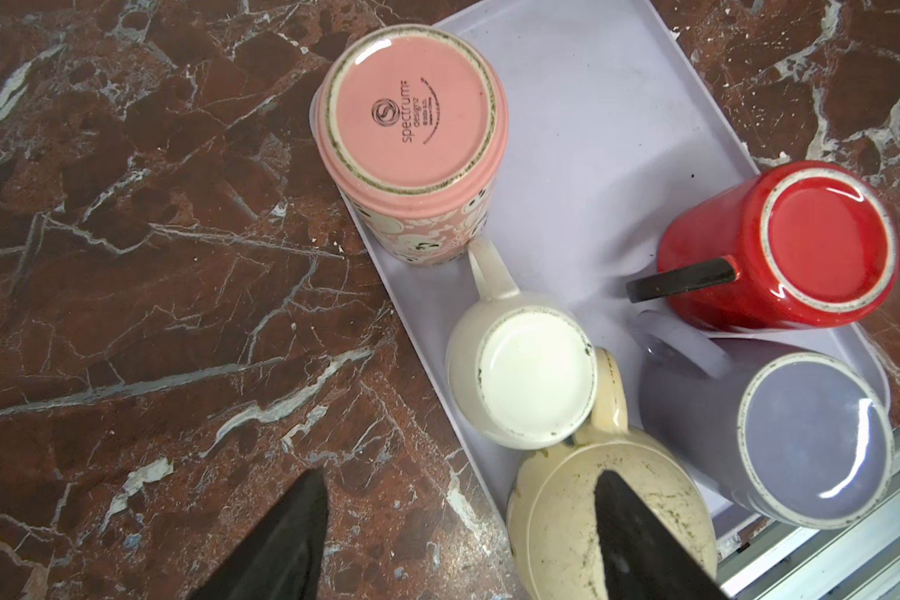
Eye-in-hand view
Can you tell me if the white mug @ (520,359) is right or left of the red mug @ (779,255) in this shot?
Left
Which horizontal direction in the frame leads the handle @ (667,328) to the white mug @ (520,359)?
Left
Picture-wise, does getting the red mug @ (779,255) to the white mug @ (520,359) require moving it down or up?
Down
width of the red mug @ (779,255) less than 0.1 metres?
Yes
